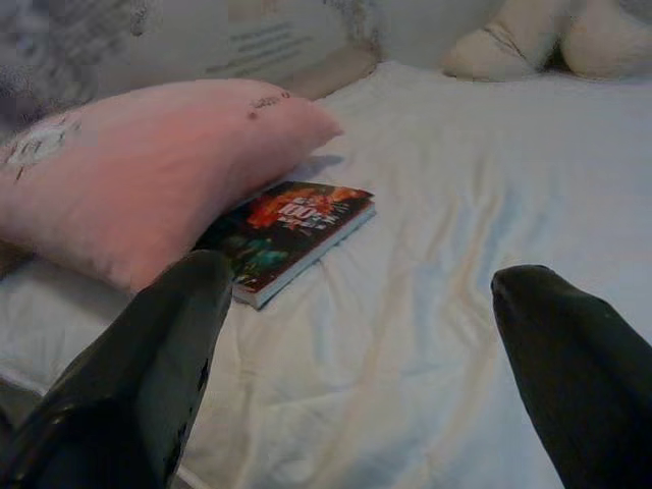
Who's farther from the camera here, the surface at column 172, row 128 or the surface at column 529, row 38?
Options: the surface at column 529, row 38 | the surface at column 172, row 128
the surface at column 529, row 38

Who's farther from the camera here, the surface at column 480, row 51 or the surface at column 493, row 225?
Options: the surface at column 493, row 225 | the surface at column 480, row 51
the surface at column 480, row 51

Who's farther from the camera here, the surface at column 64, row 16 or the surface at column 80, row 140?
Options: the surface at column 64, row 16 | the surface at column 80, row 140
the surface at column 64, row 16

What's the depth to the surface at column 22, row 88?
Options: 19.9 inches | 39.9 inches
19.9 inches

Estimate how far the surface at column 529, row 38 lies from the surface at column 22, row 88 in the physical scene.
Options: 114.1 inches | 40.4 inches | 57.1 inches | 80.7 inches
40.4 inches

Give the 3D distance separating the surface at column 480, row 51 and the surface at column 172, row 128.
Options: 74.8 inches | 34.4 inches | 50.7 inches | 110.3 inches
34.4 inches

